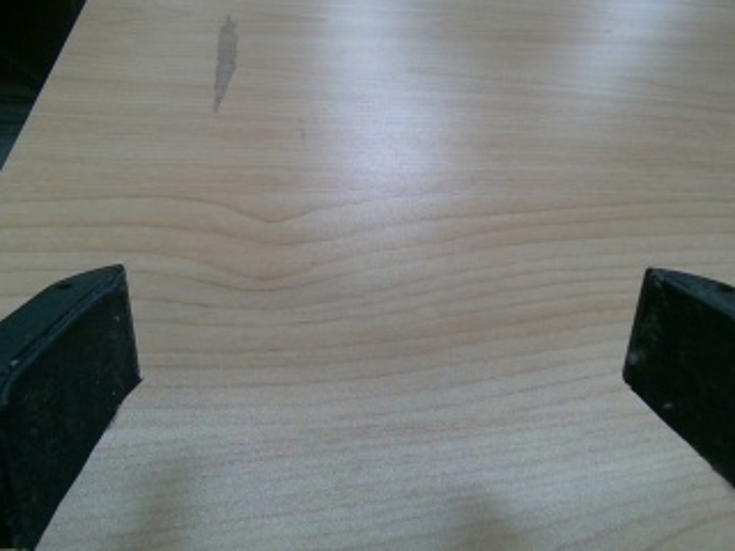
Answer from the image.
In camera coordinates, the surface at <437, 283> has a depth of 15.6 cm.
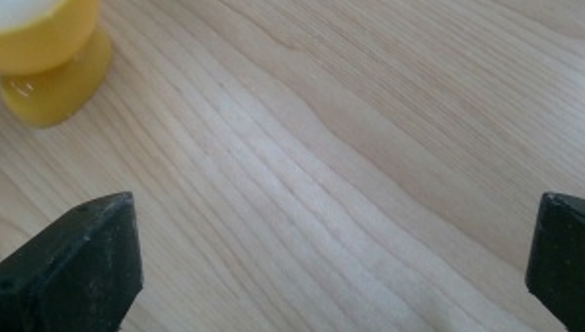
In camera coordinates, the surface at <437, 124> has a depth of 15.8 cm.
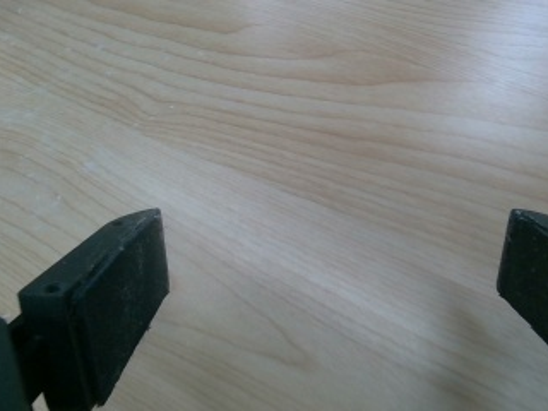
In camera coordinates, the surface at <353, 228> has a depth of 12.6 cm.
